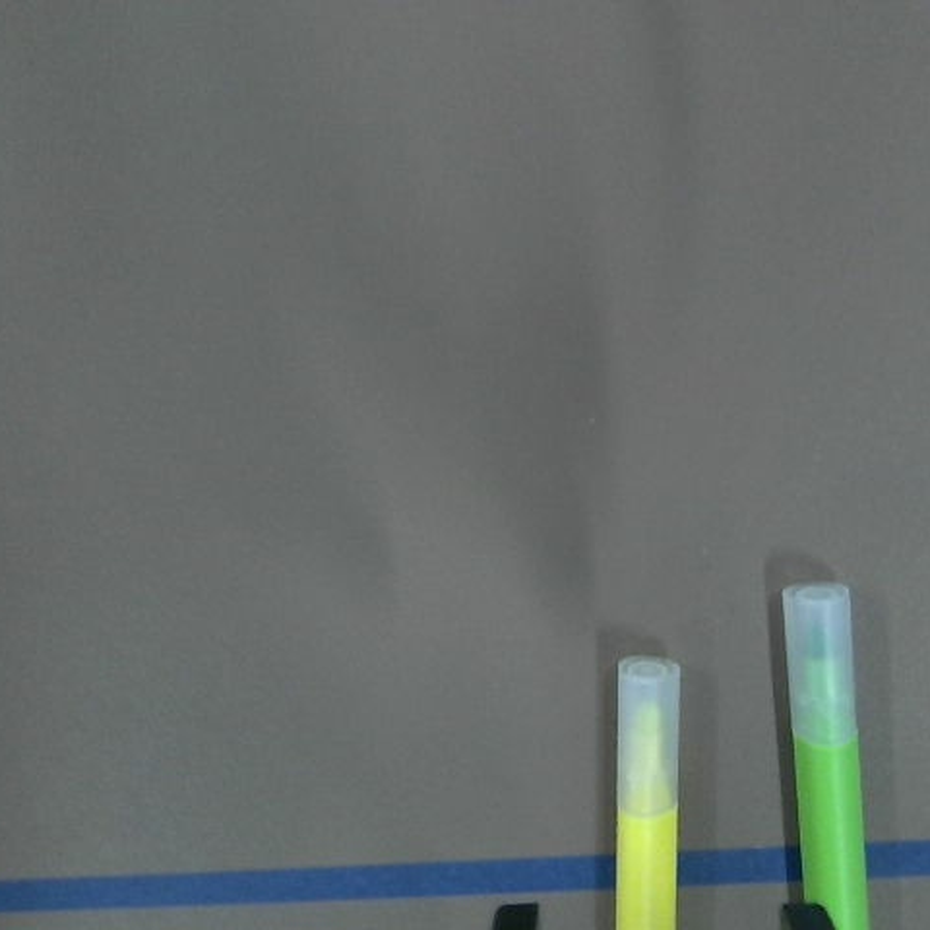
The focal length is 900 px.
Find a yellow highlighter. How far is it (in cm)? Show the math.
Pixel: (648, 682)
Opposite edges: (619, 793), (677, 793)
Size in pixels = 677 - 619 = 58 px
True size ≈ 1.5 cm
Distance from the camera = focal length · true size / size in pixels = 900 · 1.5 / 58 = 23.3 cm
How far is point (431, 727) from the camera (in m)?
0.236
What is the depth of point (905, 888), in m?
0.233
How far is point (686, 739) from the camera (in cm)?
23.1
